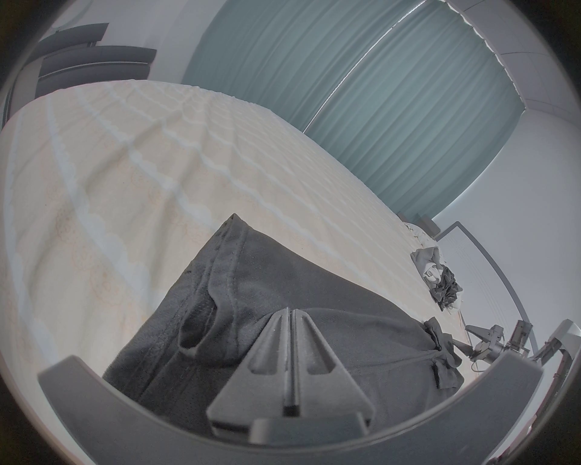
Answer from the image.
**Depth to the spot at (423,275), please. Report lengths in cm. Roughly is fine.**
About 49 centimetres from the camera.

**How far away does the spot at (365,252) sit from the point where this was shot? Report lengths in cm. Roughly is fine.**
I'd estimate 29 centimetres.

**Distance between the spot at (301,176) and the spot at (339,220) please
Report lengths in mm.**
About 132 millimetres apart.

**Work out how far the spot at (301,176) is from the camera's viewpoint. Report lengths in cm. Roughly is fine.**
The camera is 34 centimetres from the spot at (301,176).

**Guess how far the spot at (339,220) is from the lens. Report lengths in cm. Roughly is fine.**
It's roughly 31 centimetres from the lens.

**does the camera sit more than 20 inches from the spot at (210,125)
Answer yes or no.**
no

